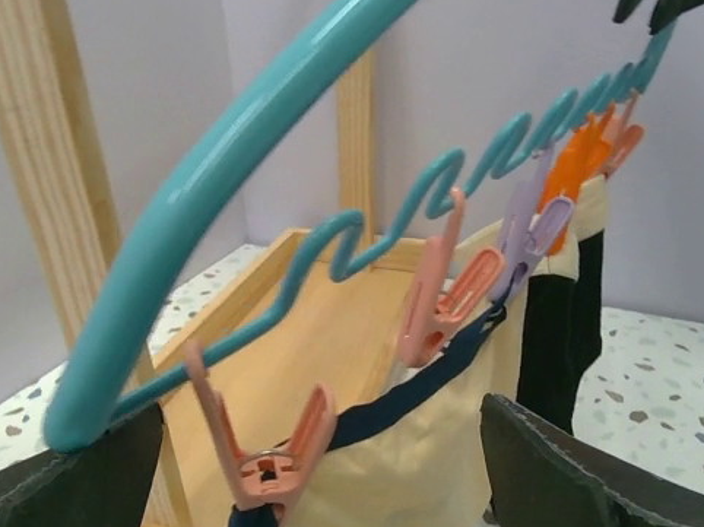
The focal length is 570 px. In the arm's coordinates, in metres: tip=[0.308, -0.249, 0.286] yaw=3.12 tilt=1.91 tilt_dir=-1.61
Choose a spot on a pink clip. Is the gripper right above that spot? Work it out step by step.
Pink clip: at (272, 476)
Spot straight below the gripper: (324, 430)
Gap right in the picture ≈ -0.015 m
Gap up in the picture ≈ -0.002 m
Picture right, in the arm's axes = (cos(yaw), sin(yaw)) = (cos(3.12), sin(3.12)) = (-1.000, 0.022)
Picture up, in the arm's axes = (-sin(yaw), cos(yaw)) = (-0.022, -1.000)
Move = gap right × picture right + gap up × picture up = -0.015 × (-1.000, 0.022) + (-0.002) × (-0.022, -1.000) = (0.015, 0.002) m
Goal = tip + move = (0.308, -0.249) + (0.015, 0.002) = (0.323, -0.247) m
Length of the move = √(0.015² + 0.002²) = 0.015 m
Lined up (within 0.02 m)? 0.015 < 0.02, so yes
